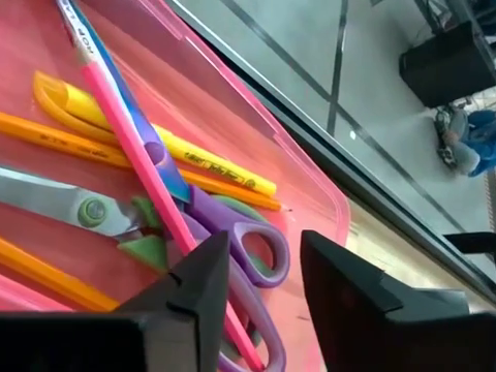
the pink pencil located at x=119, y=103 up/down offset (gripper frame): Up: 4.1 cm.
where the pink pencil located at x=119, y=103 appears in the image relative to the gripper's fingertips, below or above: Above.
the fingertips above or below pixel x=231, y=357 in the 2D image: Above.
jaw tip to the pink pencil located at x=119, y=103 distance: 8.8 cm.
